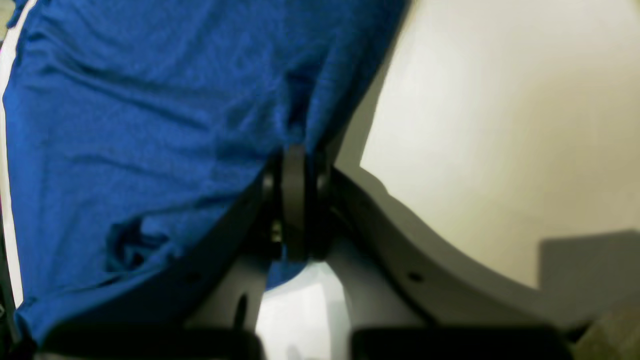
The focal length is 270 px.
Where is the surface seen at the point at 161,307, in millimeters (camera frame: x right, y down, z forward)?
(-29, 23, 49)

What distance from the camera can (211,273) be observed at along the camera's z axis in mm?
59

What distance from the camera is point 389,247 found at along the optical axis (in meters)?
0.067

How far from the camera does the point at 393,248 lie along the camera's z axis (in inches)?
2.63

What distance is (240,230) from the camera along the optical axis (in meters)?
0.073

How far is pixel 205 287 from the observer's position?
0.054m

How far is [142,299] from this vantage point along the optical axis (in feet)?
0.166

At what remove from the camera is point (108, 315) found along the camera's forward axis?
0.155ft

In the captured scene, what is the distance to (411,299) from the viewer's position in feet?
0.172

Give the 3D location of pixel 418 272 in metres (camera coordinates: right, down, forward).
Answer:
(0.021, 0.020, 0.060)

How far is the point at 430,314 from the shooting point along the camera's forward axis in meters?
0.049
